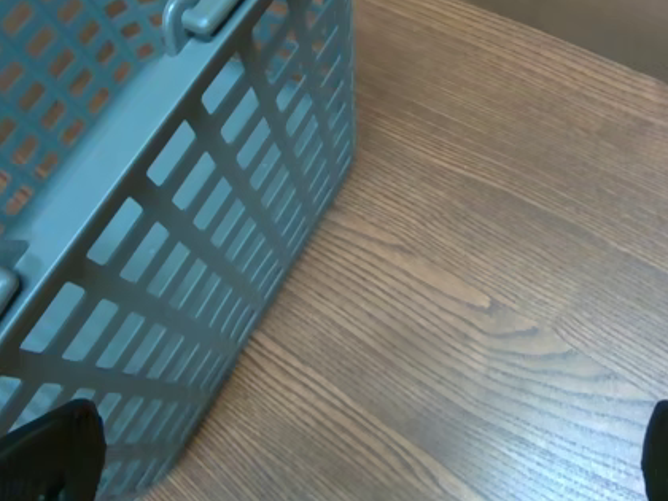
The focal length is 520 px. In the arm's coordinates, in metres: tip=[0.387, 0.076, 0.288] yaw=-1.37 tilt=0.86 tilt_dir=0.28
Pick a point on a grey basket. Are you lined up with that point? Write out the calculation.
Grey basket: at (124, 253)
Where the gripper would land if lowered vertically: (399, 458)
Offset right in the picture ≈ -0.098 m
Offset up in the picture ≈ 0.069 m
Picture right, in the arm's axes = (cos(yaw), sin(yaw)) = (cos(-1.37), sin(-1.37)) = (0.199, -0.980)
Picture up, in the arm's axes = (-sin(yaw), cos(yaw)) = (0.980, 0.199)
Move = offset right · picture right + offset up · picture up = -0.098 · (0.199, -0.980) + 0.069 · (0.980, 0.199) = (0.048, 0.110) m
New position = tip + move = (0.387, 0.076) + (0.048, 0.110) = (0.435, 0.186) m
Distance to move = √(0.048² + 0.110²) = 0.120 m
Lined up (within 0.02 m)? 0.120 ≥ 0.02, so no
